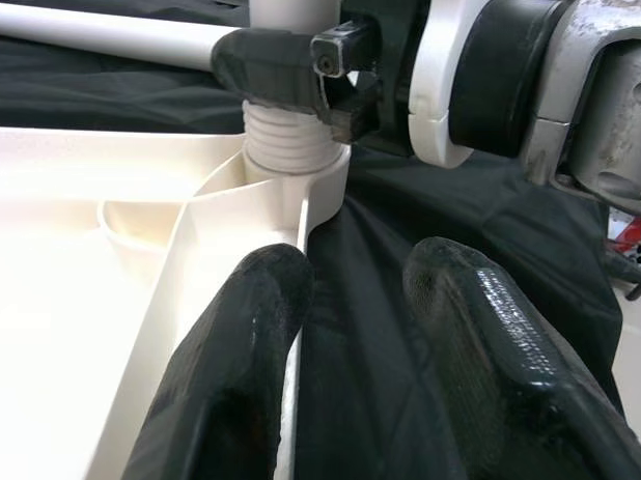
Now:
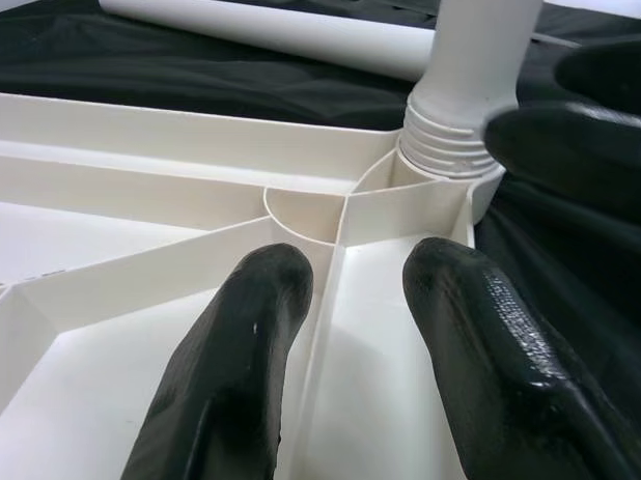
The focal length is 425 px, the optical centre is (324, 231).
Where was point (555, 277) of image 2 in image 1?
[401, 258]
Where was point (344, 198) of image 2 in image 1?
[182, 204]
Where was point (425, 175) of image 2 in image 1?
[270, 173]
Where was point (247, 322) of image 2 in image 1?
on the gripper
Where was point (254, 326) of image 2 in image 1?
on the gripper
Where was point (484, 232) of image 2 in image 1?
[339, 222]
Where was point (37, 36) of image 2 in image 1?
out of view
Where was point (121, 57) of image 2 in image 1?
out of view
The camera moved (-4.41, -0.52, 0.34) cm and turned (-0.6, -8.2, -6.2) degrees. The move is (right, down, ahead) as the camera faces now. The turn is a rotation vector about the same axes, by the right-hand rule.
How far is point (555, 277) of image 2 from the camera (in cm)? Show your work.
Match in image 1: (401, 258)
Lens distortion: small
Without the rotation = (401, 258) rotated by (0.6, 8.2, 6.2) degrees = (462, 266)
Shift in x = 462 − 555 = -93 px
Pixels from centre = 462 − 324 = 138 px
Depth = (focal length × move right − pixels from centre × move ahead) / shift = (425 × (-4.41) − 138 × 0.34) / (-93) = (-1874.25 − 46.92) / (-93) = -1921.17 / (-93) = 20.7 cm
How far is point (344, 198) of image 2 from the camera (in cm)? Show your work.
Match in image 1: (182, 204)
Lens distortion: small
Without the rotation = (182, 204) rotated by (0.6, 8.2, 6.2) degrees = (251, 189)
Shift in x = 251 − 344 = -93 px
Pixels from centre = 251 − 324 = -73 px
Depth = (focal length × move right − pixels from centre × move ahead) / shift = (425 × (-4.41) − (-73) × 0.34) / (-93) = (-1874.25 − (-24.82)) / (-93) = -1849.43 / (-93) = 19.9 cm
